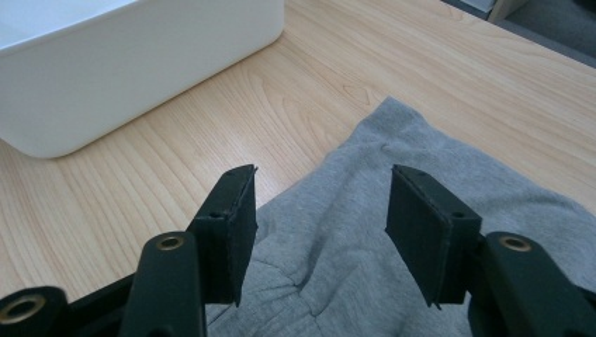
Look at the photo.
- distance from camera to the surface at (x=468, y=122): 25.0 centimetres.
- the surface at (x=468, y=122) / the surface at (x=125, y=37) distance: 26.7 centimetres.
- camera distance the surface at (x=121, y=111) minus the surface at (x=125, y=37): 3.8 centimetres.
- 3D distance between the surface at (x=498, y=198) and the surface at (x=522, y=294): 13.5 centimetres.
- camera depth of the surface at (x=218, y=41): 26.2 centimetres.
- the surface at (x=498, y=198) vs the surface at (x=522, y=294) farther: The surface at (x=498, y=198).
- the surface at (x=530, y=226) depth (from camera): 15.8 centimetres.
